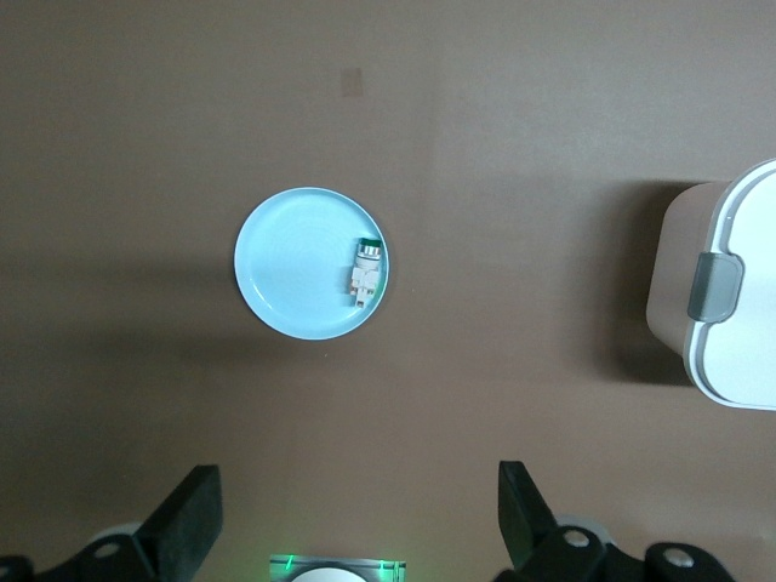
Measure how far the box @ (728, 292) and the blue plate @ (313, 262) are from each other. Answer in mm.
432
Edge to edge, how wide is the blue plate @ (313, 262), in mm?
186
